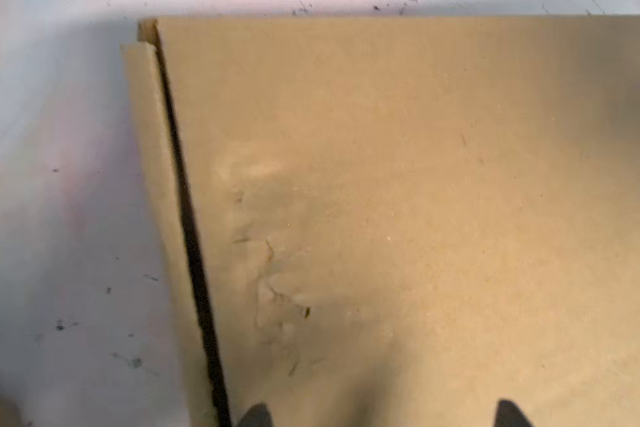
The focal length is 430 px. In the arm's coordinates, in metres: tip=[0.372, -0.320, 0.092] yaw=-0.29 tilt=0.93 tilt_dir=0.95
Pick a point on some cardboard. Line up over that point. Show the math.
Cardboard: at (478, 220)
Going straight down, the gripper lands at: (342, 414)
Offset right in the image ≈ 0.048 m
Offset up in the image ≈ 0.053 m
Image right, in the arm's axes = (cos(yaw), sin(yaw)) = (cos(-0.29), sin(-0.29)) = (0.958, -0.286)
Image up, in the arm's axes = (-sin(yaw), cos(yaw)) = (0.286, 0.958)
Move = offset right * image right + offset up * image up = 0.048 * (0.958, -0.286) + 0.053 * (0.286, 0.958) = (0.061, 0.037) m
New position = tip + move = (0.372, -0.320) + (0.061, 0.037) = (0.433, -0.283) m
Distance to move = sqrt(0.061^2 + 0.037^2) = 0.071 m
Lined up before moving (within 0.02 m)? 0.071 >= 0.02, so no
